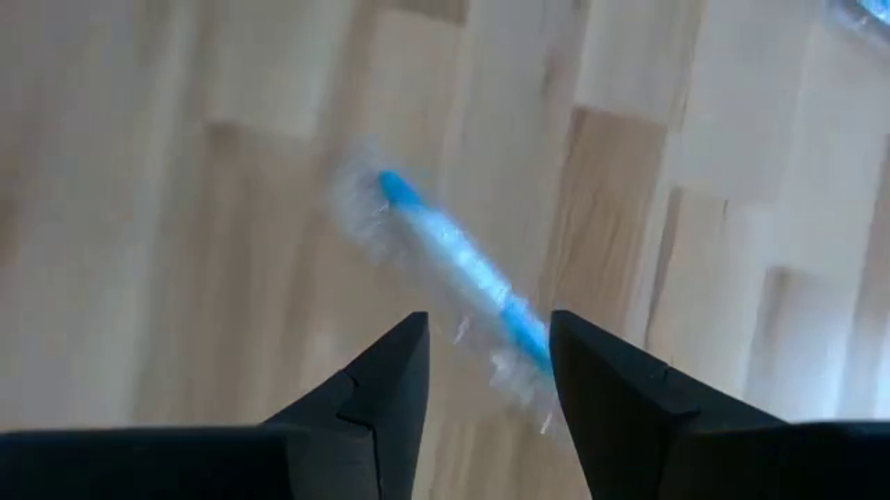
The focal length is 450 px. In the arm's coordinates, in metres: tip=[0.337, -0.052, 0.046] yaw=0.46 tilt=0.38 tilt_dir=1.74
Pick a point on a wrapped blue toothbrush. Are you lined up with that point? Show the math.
Wrapped blue toothbrush: at (452, 270)
Going straight down, the gripper lands at: (464, 301)
Offset right in the image ≈ -0.005 m
Offset up in the image ≈ 0.012 m
Image right, in the arm's axes = (cos(yaw), sin(yaw)) = (cos(0.46), sin(0.46)) = (0.896, 0.444)
Image up, in the arm's axes = (-sin(yaw), cos(yaw)) = (-0.444, 0.896)
Move = offset right * image right + offset up * image up = -0.005 * (0.896, 0.444) + 0.012 * (-0.444, 0.896) = (-0.010, 0.009) m
New position = tip + move = (0.337, -0.052) + (-0.010, 0.009) = (0.327, -0.043) m
Distance to move = sqrt((-0.010)^2 + 0.009^2) = 0.013 m
Lined up (within 0.02 m)? 0.013 < 0.02, so yes
